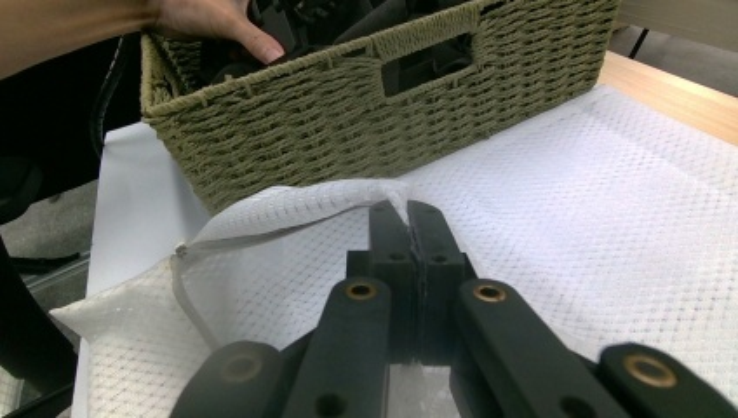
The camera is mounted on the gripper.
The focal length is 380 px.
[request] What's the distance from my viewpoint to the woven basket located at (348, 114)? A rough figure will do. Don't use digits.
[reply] Two hundred seventy-five millimetres
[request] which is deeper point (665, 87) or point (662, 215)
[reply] Point (665, 87)
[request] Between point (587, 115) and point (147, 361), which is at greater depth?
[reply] Point (587, 115)
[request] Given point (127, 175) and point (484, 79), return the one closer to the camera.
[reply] Point (484, 79)
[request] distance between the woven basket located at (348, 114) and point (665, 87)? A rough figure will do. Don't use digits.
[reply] Three hundred forty-four millimetres
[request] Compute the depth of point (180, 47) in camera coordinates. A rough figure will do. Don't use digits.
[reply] Four hundred twenty-one millimetres
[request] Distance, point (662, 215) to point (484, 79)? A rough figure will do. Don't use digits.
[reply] One hundred sixty-three millimetres
